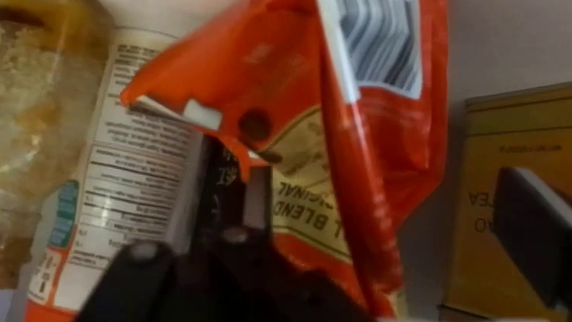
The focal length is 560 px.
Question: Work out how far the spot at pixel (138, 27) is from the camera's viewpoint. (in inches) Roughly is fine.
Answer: 10in.

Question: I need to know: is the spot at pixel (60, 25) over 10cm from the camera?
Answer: Yes.

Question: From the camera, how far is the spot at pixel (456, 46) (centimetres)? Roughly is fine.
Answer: 20cm.

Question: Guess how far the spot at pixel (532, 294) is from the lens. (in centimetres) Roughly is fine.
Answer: 22cm.

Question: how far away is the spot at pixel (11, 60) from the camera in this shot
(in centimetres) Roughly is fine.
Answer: 21cm.

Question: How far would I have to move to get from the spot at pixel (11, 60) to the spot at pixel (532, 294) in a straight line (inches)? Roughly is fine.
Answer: 9in.

